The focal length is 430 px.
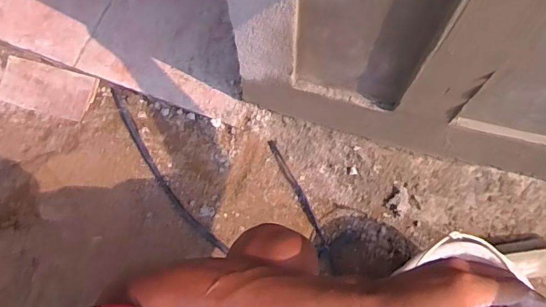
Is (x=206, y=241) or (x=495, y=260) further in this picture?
(x=206, y=241)

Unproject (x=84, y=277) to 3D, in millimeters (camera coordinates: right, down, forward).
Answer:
(-320, 211, 733)

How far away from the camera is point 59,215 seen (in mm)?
789

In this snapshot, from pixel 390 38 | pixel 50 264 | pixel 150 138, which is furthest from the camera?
pixel 150 138

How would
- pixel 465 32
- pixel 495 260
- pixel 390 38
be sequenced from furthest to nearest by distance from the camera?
pixel 495 260, pixel 390 38, pixel 465 32

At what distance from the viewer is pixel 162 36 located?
2.911 ft

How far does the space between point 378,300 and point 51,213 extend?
66.3 cm

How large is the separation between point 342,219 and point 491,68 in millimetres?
379

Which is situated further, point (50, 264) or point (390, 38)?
point (50, 264)

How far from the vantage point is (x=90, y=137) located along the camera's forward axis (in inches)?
33.88

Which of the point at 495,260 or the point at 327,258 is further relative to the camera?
the point at 327,258

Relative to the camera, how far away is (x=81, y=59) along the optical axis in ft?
2.911

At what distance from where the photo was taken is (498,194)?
81.3 cm

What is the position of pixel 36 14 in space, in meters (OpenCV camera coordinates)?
(-0.491, -0.290, 0.900)

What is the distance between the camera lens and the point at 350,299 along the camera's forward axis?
0.350m

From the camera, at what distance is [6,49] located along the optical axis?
2.984ft

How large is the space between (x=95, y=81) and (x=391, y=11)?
0.621m

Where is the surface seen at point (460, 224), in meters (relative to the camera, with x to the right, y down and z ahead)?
(0.353, 0.134, 0.814)

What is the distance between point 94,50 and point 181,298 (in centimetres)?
67.2

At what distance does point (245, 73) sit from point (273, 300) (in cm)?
44.3

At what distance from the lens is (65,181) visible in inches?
32.37

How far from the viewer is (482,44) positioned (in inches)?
20.39

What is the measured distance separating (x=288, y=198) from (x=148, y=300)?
45.2 centimetres
